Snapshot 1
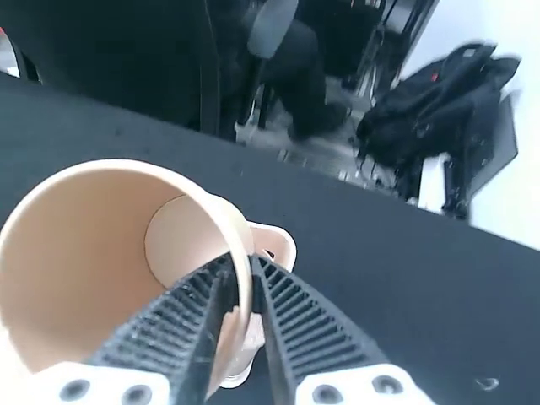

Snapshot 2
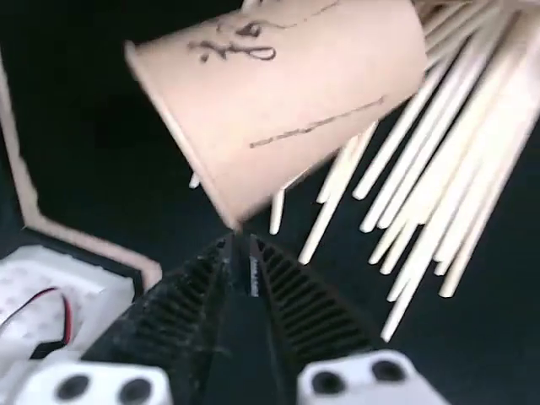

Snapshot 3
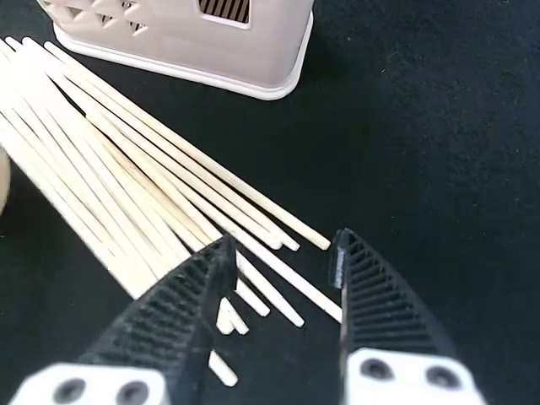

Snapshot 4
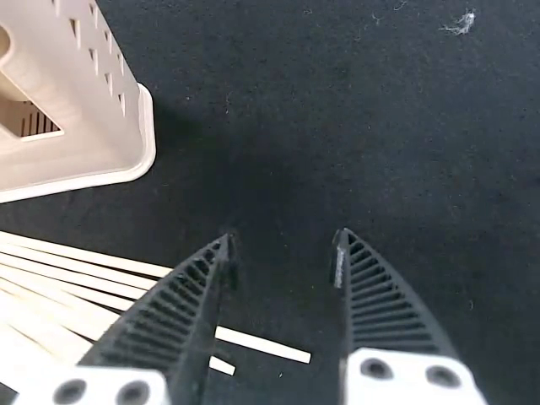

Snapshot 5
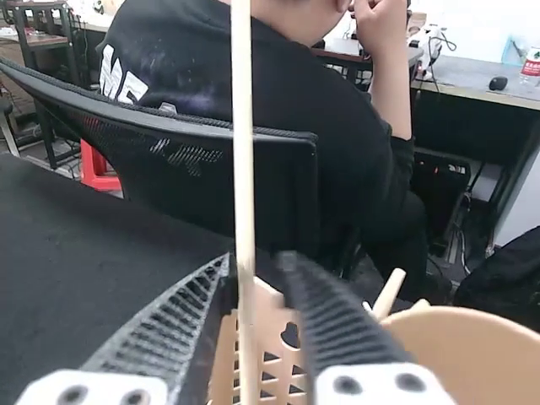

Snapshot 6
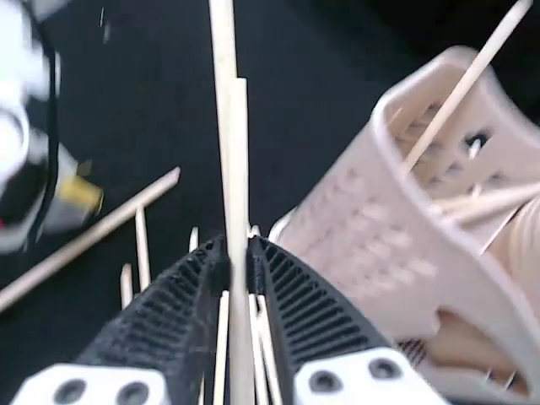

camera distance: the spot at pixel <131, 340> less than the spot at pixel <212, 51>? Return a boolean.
True
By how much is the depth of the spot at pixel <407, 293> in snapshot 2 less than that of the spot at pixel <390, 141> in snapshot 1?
42.9 inches.
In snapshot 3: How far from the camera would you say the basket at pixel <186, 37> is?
7.2 inches.
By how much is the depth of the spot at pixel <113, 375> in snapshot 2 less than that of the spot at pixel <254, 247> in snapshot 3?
4.8 inches.
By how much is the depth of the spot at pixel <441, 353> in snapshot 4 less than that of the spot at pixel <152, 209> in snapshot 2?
4.1 inches.
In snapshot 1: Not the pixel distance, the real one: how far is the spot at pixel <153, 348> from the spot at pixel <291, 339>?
1.2 inches.
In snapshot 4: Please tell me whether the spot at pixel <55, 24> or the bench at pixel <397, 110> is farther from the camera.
The bench at pixel <397, 110>.
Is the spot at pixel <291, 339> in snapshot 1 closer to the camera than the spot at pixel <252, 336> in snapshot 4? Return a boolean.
True
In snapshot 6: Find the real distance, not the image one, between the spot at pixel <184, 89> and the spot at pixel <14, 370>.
8.7 inches.
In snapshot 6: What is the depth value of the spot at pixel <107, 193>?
10.3 inches.
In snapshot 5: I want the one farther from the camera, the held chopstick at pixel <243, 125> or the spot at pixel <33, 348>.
The spot at pixel <33, 348>.
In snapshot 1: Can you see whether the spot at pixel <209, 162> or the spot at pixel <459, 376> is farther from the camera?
The spot at pixel <209, 162>.
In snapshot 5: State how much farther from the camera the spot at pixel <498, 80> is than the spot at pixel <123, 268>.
40.9 inches.
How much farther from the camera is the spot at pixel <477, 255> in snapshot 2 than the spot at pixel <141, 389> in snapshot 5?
6.0 inches.
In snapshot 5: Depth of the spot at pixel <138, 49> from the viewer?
19.2 inches.
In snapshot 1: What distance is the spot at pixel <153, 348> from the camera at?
3.4 inches.
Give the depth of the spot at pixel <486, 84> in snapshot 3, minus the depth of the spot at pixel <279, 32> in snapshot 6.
-5.2 inches.
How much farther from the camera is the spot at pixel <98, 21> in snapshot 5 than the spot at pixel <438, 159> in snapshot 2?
75.2 inches.
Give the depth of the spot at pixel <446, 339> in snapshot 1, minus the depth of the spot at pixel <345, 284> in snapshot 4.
10.1 inches.
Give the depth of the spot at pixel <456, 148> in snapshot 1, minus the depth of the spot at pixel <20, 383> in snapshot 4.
38.9 inches.
